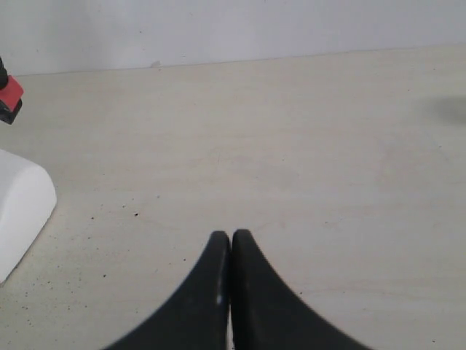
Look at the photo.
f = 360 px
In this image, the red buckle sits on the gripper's left.
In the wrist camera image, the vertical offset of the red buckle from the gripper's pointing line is 0.017 meters up.
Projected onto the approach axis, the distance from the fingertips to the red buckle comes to 0.209 meters.
